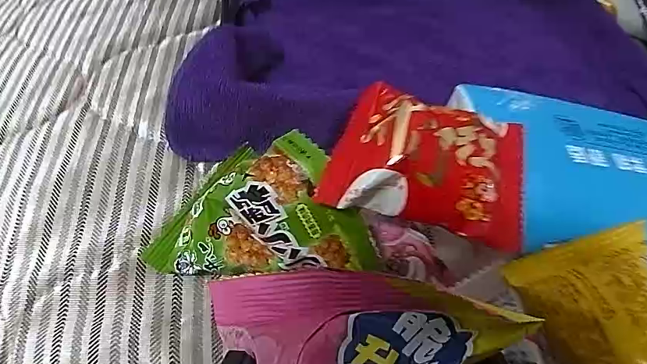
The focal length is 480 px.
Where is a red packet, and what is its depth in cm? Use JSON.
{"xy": [444, 167], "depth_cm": 15.4}
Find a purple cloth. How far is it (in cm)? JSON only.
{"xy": [327, 16], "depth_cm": 29.5}
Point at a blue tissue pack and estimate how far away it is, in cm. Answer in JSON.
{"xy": [596, 167], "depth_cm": 18.7}
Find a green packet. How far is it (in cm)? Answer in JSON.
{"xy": [254, 216], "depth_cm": 16.0}
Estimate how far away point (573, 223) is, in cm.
16.7
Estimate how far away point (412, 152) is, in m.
0.151
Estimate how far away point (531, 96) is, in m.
0.205
